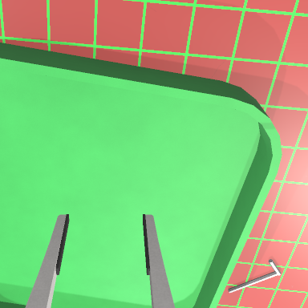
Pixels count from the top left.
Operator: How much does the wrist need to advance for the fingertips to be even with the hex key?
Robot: around 12.5cm
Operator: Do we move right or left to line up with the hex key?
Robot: right
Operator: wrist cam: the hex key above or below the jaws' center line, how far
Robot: down 19.5cm
